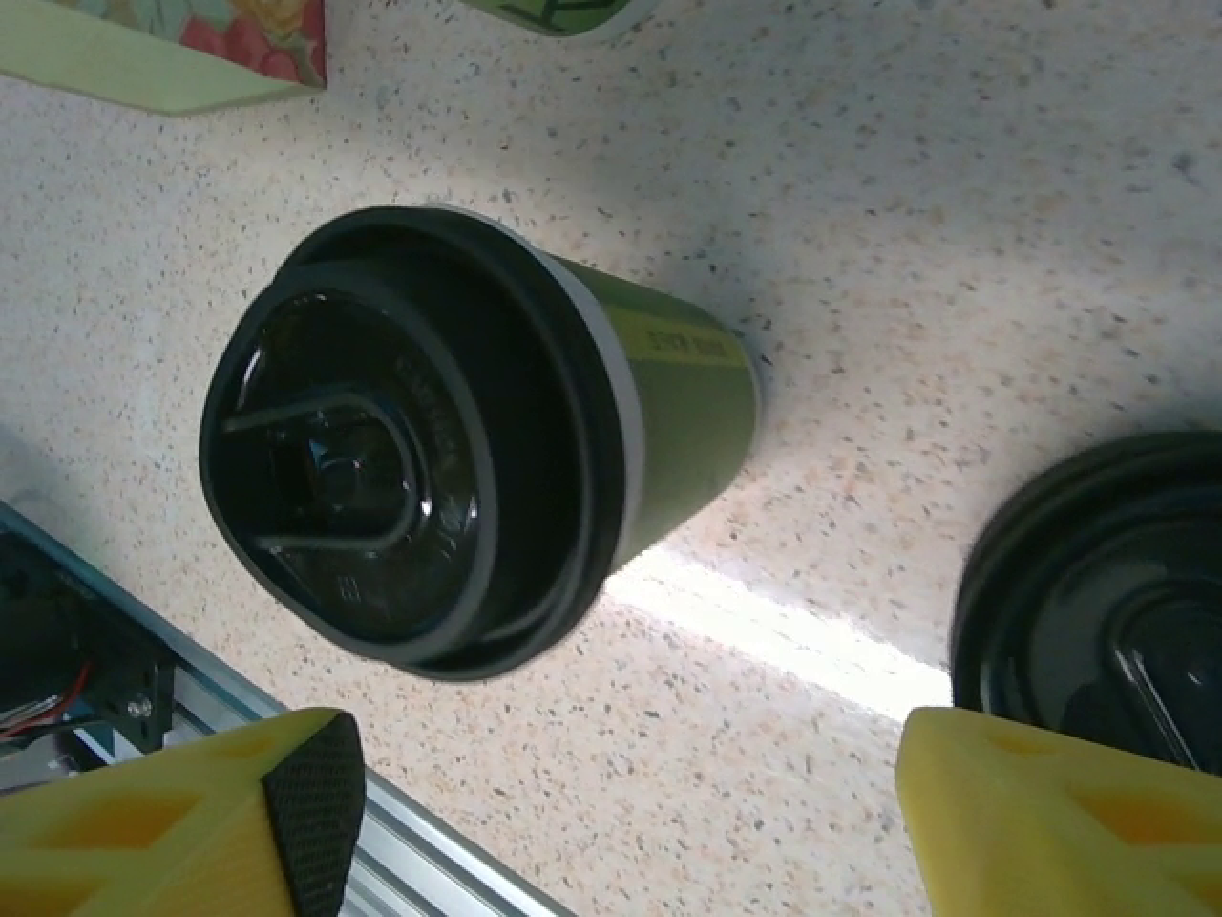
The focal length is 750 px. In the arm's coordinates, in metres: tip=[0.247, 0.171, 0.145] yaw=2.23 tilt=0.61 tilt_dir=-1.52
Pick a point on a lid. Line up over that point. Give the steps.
Lid: pixel (396, 467)
Where the gripper would land: (867, 534)
Gap right in the picture: about -0.052 m
Gap up in the picture: about 0.030 m
Picture right, in the arm's axes = (cos(yaw), sin(yaw)) = (cos(2.23), sin(2.23)) = (-0.612, 0.790)
Picture up, in the arm's axes = (-sin(yaw), cos(yaw)) = (-0.790, -0.612)
Move = gap right * picture right + gap up * picture up = -0.052 * (-0.612, 0.790) + 0.030 * (-0.790, -0.612) = (0.008, -0.059) m
Goal = tip + move = (0.247, 0.171) + (0.008, -0.059) = (0.255, 0.112) m
Length of the move = sqrt(0.008^2 + (-0.059)^2) = 0.060 m
Lined up to begin with (within 0.02 m)? 0.060 >= 0.02, so no
